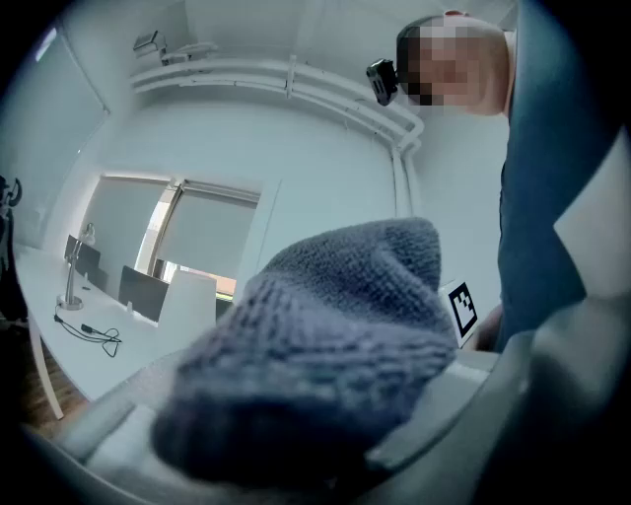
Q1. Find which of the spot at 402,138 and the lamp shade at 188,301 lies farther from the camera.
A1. the spot at 402,138

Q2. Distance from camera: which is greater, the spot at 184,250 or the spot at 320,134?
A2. the spot at 320,134

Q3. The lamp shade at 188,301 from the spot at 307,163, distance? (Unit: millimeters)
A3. approximately 1164 mm

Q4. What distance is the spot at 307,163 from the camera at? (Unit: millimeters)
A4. approximately 1079 mm

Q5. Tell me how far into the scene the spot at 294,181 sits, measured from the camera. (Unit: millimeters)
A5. approximately 1012 mm

